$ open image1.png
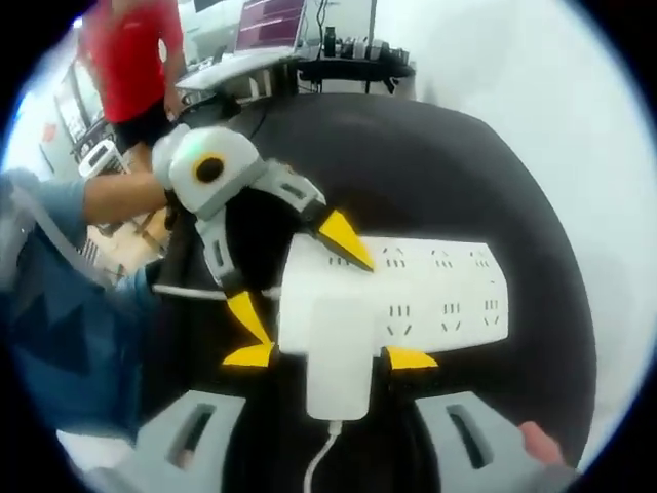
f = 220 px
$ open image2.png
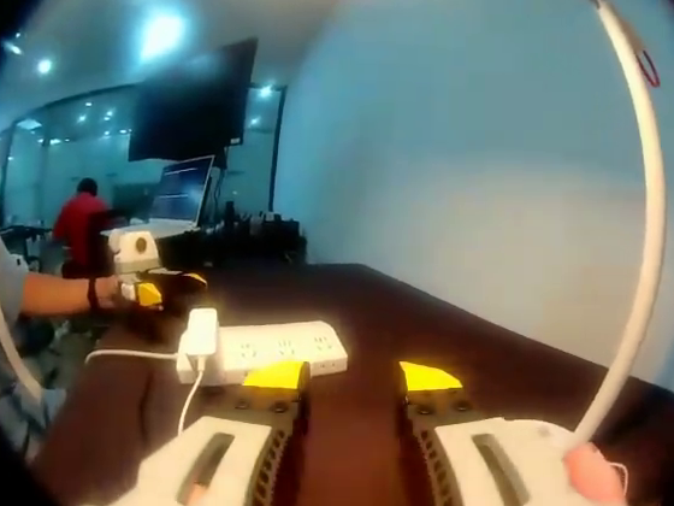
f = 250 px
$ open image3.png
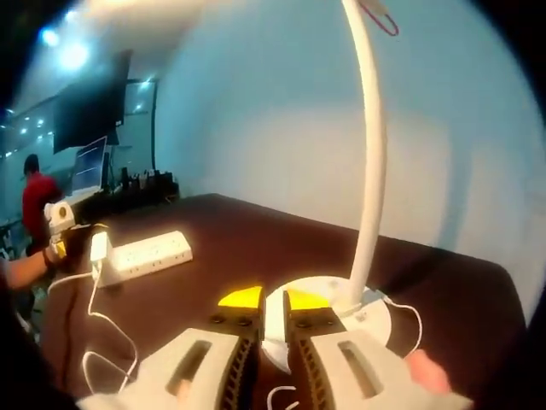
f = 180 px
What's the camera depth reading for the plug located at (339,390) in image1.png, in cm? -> 8.9
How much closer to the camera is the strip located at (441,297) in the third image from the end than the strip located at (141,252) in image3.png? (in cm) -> 9.2
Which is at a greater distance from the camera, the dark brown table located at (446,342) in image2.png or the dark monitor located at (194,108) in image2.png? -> dark monitor
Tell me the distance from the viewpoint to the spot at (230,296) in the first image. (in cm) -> 15.1
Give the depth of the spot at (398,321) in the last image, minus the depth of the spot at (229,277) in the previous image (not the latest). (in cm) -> -50.0
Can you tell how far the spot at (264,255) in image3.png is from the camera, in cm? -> 32.0
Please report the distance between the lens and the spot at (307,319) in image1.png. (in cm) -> 14.7
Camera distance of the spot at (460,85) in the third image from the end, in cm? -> 52.2
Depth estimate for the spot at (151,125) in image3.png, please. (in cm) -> 193.6
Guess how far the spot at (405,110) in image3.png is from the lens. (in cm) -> 27.5
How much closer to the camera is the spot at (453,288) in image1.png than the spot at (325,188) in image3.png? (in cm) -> 31.5
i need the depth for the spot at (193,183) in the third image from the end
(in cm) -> 13.5
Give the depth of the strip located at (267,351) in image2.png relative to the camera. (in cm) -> 27.0
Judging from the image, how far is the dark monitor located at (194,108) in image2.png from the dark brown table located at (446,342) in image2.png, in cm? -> 94.7
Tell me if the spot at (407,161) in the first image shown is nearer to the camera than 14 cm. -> No
